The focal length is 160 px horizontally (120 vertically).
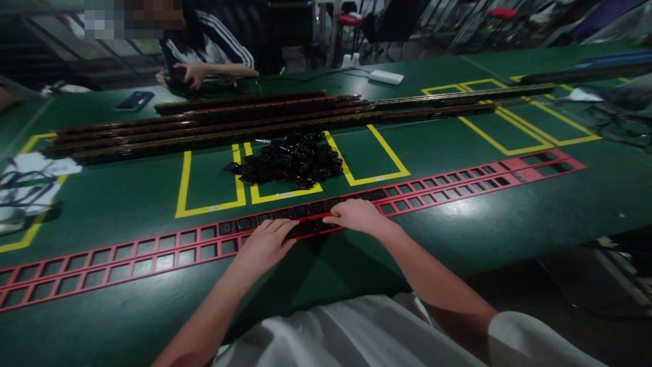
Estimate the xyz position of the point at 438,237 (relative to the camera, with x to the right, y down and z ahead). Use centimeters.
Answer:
(28.8, 17.1, 38.9)

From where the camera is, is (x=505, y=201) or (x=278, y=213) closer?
(x=278, y=213)

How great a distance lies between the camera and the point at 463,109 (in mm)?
627

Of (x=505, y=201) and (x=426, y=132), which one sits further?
(x=426, y=132)

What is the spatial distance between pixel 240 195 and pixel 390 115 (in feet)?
2.080

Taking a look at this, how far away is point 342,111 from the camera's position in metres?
0.602

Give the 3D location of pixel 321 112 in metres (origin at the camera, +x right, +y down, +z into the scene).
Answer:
(0.012, -0.349, 0.596)

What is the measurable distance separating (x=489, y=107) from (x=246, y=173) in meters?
0.955

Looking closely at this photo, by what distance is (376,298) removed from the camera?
28.5cm

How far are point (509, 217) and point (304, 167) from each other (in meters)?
0.564

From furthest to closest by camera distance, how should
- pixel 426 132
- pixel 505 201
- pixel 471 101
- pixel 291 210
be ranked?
pixel 471 101 > pixel 426 132 > pixel 505 201 > pixel 291 210

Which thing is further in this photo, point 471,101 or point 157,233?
point 471,101

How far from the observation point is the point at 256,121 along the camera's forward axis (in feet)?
1.881

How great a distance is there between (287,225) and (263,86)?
79.2 centimetres

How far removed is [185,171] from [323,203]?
0.441 metres

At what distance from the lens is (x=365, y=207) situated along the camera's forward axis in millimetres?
325

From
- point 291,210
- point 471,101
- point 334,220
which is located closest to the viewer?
point 334,220

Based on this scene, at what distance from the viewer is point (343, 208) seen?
33.1 cm

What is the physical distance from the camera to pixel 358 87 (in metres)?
0.726

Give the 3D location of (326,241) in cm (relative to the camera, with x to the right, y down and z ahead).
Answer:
(2.0, 18.1, 38.0)

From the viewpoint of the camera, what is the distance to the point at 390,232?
0.931 feet

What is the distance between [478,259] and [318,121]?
67.3 centimetres

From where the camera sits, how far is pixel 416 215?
1.369 ft
